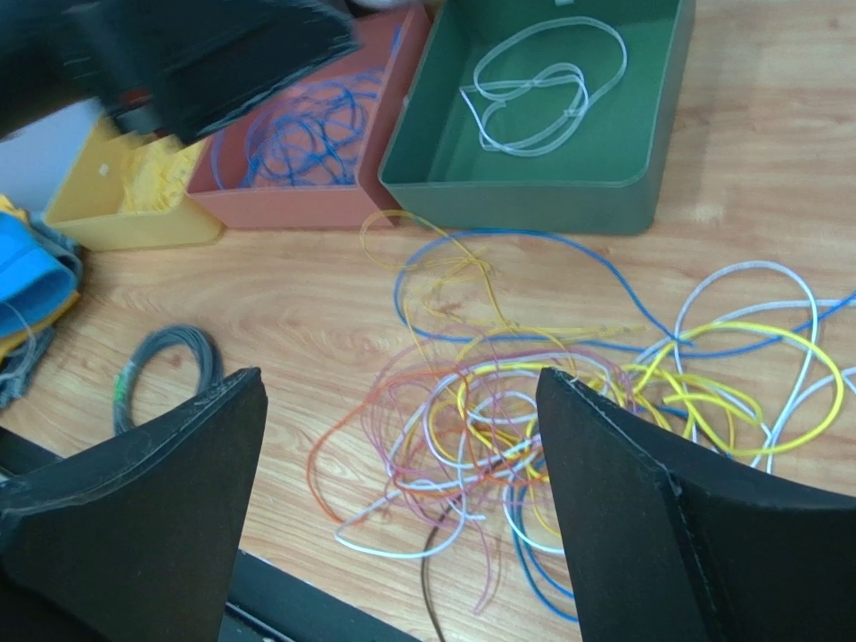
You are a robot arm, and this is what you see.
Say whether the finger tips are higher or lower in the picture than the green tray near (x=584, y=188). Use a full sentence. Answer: The finger tips are lower in the picture.
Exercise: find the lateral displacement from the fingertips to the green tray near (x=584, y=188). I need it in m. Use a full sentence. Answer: The left/right displacement of the green tray near (x=584, y=188) relative to the tool tip is 0.108 m right.
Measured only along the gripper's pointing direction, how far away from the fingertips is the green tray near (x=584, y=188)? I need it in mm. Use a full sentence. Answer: The green tray near (x=584, y=188) lies ahead of the gripper tips, along the gripper axis, by 192 mm.
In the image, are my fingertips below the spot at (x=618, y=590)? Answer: No.
